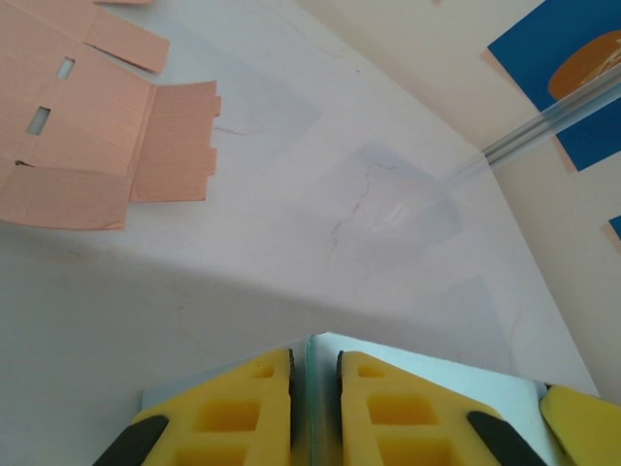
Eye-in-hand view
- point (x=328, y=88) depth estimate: 0.401 m
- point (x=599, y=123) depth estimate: 0.730 m
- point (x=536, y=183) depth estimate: 0.786 m
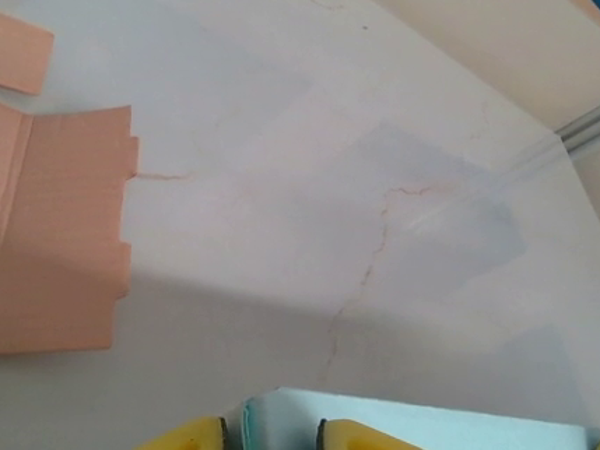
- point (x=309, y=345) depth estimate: 0.234 m
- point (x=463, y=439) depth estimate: 0.123 m
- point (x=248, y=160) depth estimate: 0.262 m
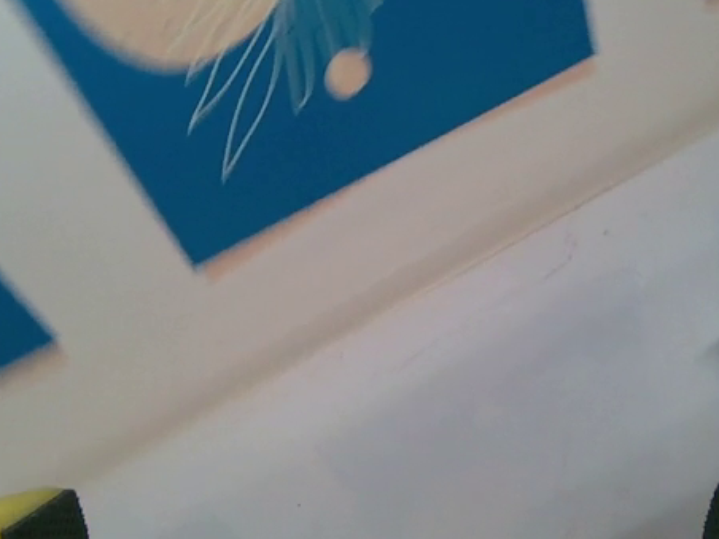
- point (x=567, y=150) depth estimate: 0.614 m
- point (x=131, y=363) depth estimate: 0.558 m
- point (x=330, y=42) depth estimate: 0.503 m
